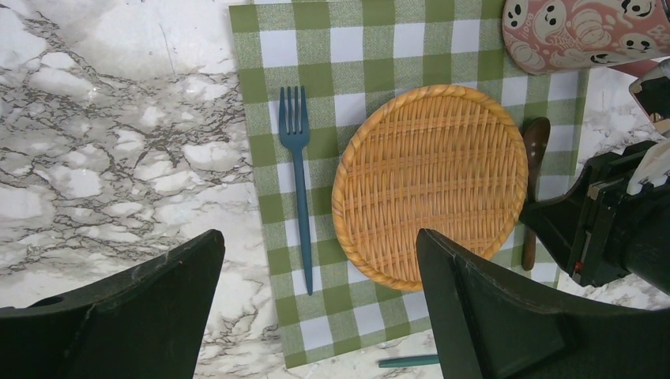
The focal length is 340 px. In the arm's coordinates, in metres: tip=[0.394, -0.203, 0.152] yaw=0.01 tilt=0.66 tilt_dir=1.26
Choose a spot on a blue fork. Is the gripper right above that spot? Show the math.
Blue fork: at (296, 157)
Where the gripper would land: (287, 177)
Offset right in the picture ≈ 0.006 m
Offset up in the picture ≈ 0.017 m
Picture right, in the arm's axes = (cos(yaw), sin(yaw)) = (cos(0.01), sin(0.01)) = (1.000, 0.010)
Picture up, in the arm's axes = (-sin(yaw), cos(yaw)) = (-0.010, 1.000)
Move = offset right * picture right + offset up * picture up = 0.006 * (1.000, 0.010) + 0.017 * (-0.010, 1.000) = (0.006, 0.017) m
Goal = tip + move = (0.394, -0.203) + (0.006, 0.017) = (0.400, -0.186) m
Distance to move = sqrt(0.006^2 + 0.017^2) = 0.018 m
Lined up (within 0.02 m)? 0.018 < 0.02, so yes
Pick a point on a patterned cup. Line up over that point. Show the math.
Patterned cup: at (585, 31)
Where the gripper would land: (287, 177)
Offset right in the picture ≈ 0.179 m
Offset up in the picture ≈ 0.101 m
Picture right, in the arm's axes = (cos(yaw), sin(yaw)) = (cos(0.01), sin(0.01)) = (1.000, 0.010)
Picture up, in the arm's axes = (-sin(yaw), cos(yaw)) = (-0.010, 1.000)
Move = offset right * picture right + offset up * picture up = 0.179 * (1.000, 0.010) + 0.101 * (-0.010, 1.000) = (0.178, 0.103) m
Goal = tip + move = (0.394, -0.203) + (0.178, 0.103) = (0.572, -0.100) m
Distance to move = sqrt(0.178^2 + 0.103^2) = 0.206 m
Lined up before the move (within 0.02 m)? 0.206 >= 0.02, so no
